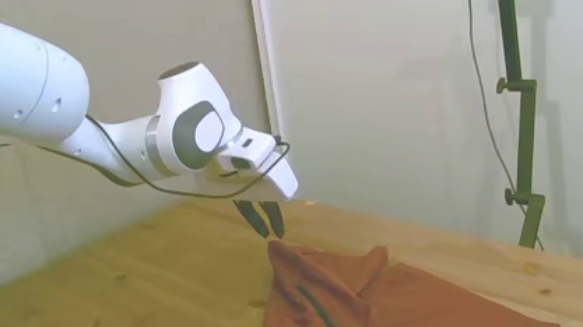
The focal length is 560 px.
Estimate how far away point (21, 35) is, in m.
0.558
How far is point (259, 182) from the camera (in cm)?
89.0
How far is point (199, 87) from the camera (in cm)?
82.0
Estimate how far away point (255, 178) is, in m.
0.893
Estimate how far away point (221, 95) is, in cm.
85.5
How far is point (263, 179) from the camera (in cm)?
88.4
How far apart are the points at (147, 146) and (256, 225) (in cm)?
29.1
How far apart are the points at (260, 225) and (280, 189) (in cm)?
14.5
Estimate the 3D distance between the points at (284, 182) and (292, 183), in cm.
1.9
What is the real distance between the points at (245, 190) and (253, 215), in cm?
7.1
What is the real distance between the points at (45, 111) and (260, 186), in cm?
39.3
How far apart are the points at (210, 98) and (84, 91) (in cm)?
24.3
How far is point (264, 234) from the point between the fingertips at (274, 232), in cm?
1.8
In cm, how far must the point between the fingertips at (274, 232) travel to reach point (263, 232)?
2.0
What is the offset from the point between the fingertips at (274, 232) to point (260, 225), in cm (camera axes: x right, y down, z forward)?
-2.4, -1.4, -0.7
